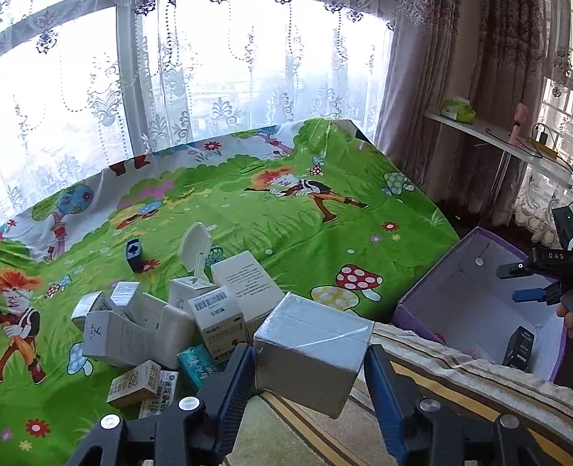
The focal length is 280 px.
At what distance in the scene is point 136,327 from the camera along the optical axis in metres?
0.238

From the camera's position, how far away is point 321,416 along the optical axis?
0.166 meters

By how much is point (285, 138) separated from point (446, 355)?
0.693 m

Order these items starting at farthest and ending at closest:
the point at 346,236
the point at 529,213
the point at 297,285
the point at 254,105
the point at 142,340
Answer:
the point at 529,213 → the point at 254,105 → the point at 346,236 → the point at 297,285 → the point at 142,340

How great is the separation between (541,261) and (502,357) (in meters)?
0.233

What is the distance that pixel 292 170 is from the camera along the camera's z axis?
670mm

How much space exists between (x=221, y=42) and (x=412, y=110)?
2.466ft

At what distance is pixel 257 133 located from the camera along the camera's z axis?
795mm

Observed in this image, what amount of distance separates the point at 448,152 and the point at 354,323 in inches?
65.63

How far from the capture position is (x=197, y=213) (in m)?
0.518

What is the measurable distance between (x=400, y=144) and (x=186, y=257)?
99.8cm

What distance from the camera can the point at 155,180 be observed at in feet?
2.087

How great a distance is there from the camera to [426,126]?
1.093m

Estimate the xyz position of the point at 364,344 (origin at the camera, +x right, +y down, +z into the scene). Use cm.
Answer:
(3.1, 4.5, 10.5)

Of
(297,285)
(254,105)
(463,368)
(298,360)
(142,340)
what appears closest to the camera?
(298,360)

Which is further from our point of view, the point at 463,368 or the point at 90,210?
the point at 90,210

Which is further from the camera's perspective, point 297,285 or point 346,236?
point 346,236

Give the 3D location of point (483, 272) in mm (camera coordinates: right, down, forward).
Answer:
(408, 68, 479)

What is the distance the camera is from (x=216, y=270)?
0.310 metres

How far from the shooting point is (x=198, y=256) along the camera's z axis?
0.368 m

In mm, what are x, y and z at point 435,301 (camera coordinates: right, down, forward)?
(276, 119, 458)

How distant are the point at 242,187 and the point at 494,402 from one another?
57.0 centimetres

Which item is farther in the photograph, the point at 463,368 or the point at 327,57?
the point at 327,57
